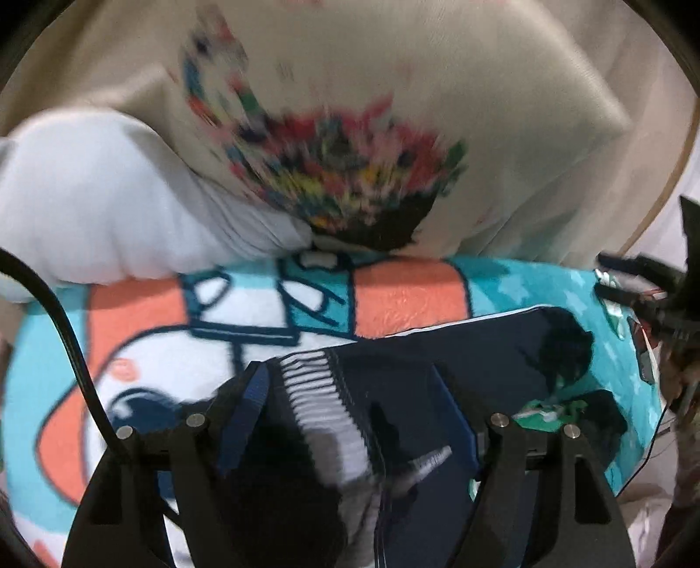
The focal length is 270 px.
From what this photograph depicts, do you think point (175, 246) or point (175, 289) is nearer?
point (175, 246)

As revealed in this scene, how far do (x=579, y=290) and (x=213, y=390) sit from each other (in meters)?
0.535

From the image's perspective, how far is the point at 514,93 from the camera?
9.5cm

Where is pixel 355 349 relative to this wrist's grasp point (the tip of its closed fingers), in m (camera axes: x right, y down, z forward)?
(0.006, 0.010, 0.081)

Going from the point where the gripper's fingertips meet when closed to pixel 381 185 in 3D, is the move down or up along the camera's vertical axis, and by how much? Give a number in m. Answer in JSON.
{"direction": "up", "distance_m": 0.105}

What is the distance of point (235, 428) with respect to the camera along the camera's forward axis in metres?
0.075

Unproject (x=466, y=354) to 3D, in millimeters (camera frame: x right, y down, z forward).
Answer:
(105, 55, 219)

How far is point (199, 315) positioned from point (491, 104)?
26.2cm

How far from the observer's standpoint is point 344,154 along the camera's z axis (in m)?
0.142

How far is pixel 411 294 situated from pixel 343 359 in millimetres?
98

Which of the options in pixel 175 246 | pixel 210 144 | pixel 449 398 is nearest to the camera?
pixel 449 398

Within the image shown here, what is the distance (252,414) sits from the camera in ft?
0.295

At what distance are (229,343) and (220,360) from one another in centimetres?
1.6

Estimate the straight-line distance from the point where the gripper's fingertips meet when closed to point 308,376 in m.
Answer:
0.074

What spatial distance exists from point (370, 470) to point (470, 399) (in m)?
0.113

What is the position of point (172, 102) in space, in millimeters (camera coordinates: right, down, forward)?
(-127, -138, 125)

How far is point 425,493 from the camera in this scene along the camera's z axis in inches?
5.72

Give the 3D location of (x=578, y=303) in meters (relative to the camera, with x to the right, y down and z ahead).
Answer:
(0.370, 0.017, 0.315)

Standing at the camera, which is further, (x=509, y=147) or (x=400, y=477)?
(x=400, y=477)

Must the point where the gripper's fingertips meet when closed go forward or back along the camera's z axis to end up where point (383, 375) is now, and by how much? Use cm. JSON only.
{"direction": "forward", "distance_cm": 6.8}

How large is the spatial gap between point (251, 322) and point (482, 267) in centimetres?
27.1

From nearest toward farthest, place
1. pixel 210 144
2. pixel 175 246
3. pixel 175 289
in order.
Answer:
pixel 210 144 → pixel 175 246 → pixel 175 289

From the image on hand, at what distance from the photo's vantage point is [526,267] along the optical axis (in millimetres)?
331

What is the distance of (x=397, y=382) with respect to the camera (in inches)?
7.74

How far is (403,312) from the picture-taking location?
9.57 inches

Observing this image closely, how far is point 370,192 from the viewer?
0.556 feet

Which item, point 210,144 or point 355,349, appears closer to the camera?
point 210,144
